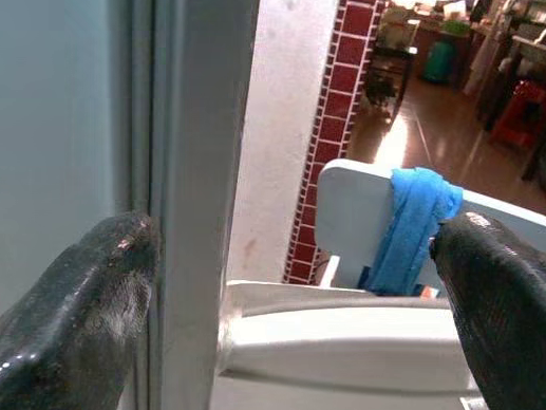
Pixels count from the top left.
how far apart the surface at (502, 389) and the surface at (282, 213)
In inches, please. around 36.4 in
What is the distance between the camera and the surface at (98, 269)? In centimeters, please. around 7.0 cm
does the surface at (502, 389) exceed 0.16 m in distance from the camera no
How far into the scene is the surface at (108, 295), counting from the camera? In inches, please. around 2.8 in
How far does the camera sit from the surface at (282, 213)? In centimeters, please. around 99.9 cm
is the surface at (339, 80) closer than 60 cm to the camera no
